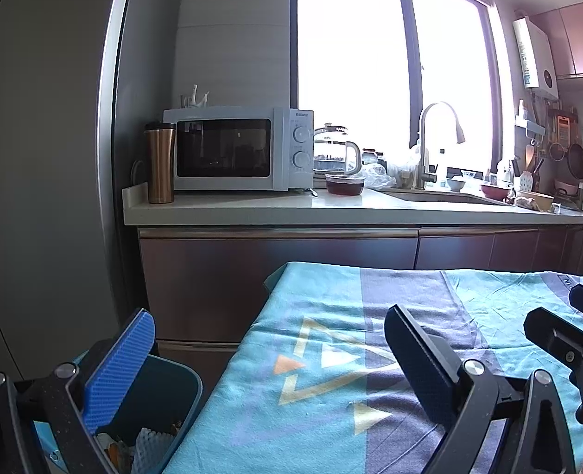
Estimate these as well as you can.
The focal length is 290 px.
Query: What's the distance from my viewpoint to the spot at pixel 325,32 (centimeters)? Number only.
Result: 114.0
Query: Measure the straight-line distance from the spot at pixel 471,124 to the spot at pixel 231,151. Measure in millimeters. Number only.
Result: 1501
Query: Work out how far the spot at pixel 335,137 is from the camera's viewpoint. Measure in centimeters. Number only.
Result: 104.0
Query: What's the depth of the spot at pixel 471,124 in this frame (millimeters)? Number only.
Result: 1400
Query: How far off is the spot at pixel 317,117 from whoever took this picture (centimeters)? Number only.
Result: 125.8
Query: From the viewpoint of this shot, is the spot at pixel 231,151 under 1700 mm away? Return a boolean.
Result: true
